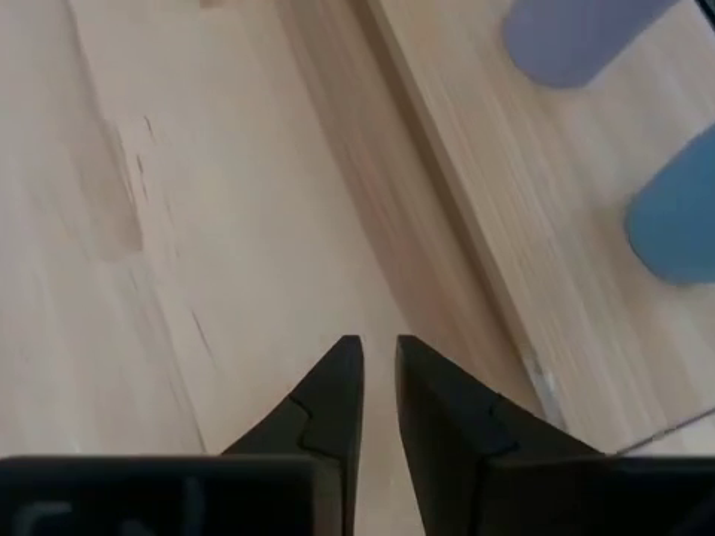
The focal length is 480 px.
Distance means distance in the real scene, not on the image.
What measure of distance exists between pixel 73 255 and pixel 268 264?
0.311 ft

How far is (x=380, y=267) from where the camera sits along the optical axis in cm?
26.0

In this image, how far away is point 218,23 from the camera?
28.5 cm

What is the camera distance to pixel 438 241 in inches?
10.67

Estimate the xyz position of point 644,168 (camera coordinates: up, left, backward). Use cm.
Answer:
(5.1, -14.9, -25.5)

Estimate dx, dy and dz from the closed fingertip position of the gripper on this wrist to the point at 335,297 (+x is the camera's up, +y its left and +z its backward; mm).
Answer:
(4, 18, -141)

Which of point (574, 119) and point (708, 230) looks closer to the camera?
point (708, 230)

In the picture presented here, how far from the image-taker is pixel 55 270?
8.89 inches

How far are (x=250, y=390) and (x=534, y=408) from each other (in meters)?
0.146

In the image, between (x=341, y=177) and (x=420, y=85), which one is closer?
(x=420, y=85)

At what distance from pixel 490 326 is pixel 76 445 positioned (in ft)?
0.686

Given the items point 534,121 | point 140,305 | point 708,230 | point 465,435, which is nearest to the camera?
point 465,435

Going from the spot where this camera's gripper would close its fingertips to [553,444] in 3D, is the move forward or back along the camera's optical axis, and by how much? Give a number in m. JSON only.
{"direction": "back", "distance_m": 0.048}

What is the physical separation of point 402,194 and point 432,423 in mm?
208

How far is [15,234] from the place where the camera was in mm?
227

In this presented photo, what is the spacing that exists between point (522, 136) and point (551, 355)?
0.361ft

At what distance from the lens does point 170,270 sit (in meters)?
0.237

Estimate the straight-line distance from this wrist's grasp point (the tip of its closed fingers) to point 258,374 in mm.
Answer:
137

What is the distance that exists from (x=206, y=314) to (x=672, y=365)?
0.724 feet

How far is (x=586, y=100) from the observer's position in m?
0.262

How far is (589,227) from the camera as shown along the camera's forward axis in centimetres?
23.9

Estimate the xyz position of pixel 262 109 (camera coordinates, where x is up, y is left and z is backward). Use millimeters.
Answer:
(90, 54, -274)

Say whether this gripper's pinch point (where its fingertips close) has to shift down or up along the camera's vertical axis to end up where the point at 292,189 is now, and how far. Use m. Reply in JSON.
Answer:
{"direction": "up", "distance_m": 0.062}

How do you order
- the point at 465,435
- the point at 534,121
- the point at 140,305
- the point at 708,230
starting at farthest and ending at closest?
the point at 534,121, the point at 140,305, the point at 708,230, the point at 465,435

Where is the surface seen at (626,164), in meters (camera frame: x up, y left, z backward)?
(0.054, -0.139, -0.254)

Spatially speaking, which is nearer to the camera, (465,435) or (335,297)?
(465,435)

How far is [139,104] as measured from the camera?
25.9cm
